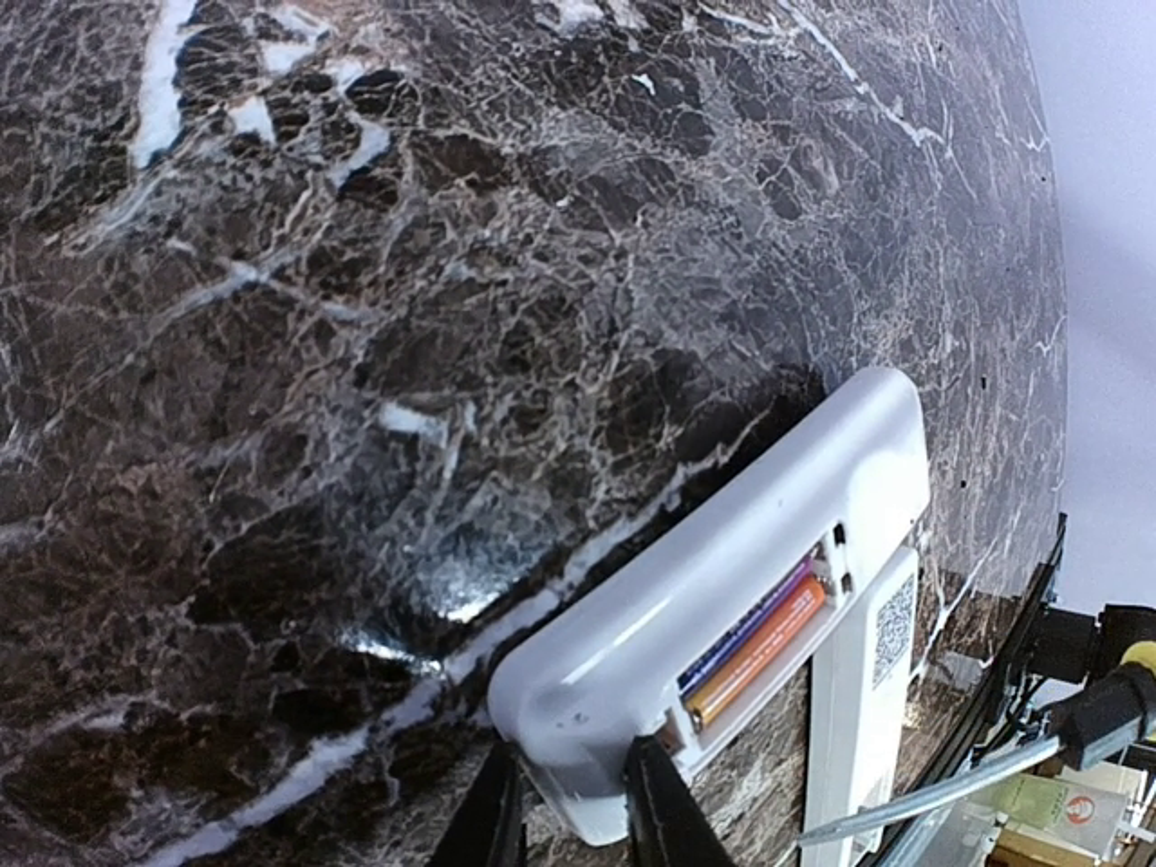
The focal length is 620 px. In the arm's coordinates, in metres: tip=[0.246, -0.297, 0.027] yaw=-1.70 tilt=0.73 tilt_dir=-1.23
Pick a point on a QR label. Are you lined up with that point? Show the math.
QR label: at (896, 615)
Spot straight below the gripper: (521, 724)
Gap right in the picture ≈ 0.113 m
Gap up in the picture ≈ -0.006 m (measured parallel to the ground, though from here the point appears above the landing spot)
Picture right, in the arm's axes = (cos(yaw), sin(yaw)) = (cos(-1.70), sin(-1.70)) = (-0.129, -0.992)
Picture up, in the arm's axes = (-sin(yaw), cos(yaw)) = (0.992, -0.129)
Move = gap right × picture right + gap up × picture up = 0.113 × (-0.129, -0.992) + (-0.006) × (0.992, -0.129) = (-0.021, -0.111) m
Target = tip + move = (0.246, -0.297) + (-0.021, -0.111) = (0.225, -0.408) m
Distance to move = √((-0.021)² + (-0.111)²) = 0.113 m
Lined up (within 0.02 m)? 0.113 ≥ 0.02, so no
